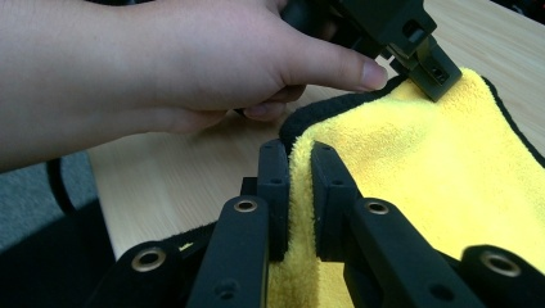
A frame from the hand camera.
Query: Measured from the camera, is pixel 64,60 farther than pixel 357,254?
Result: Yep.
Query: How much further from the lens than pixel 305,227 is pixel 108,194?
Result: Roughly 8.4 cm.
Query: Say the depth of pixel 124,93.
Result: Roughly 12.6 cm.
